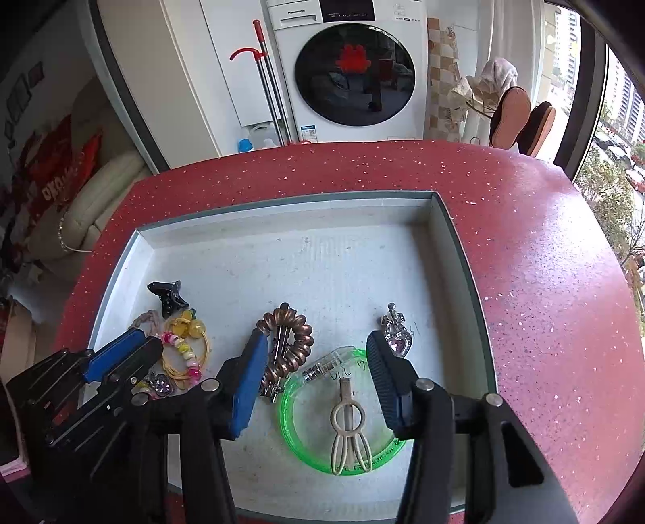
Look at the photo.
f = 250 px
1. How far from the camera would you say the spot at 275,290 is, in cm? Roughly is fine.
It's about 18 centimetres away.
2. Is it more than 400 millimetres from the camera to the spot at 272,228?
no
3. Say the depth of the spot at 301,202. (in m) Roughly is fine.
It's 0.19 metres away.
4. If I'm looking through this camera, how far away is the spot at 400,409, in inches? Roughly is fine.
It's about 3 inches away.
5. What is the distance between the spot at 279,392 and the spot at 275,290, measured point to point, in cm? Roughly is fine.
Close to 8 centimetres.
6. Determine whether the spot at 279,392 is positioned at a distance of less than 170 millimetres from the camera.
yes
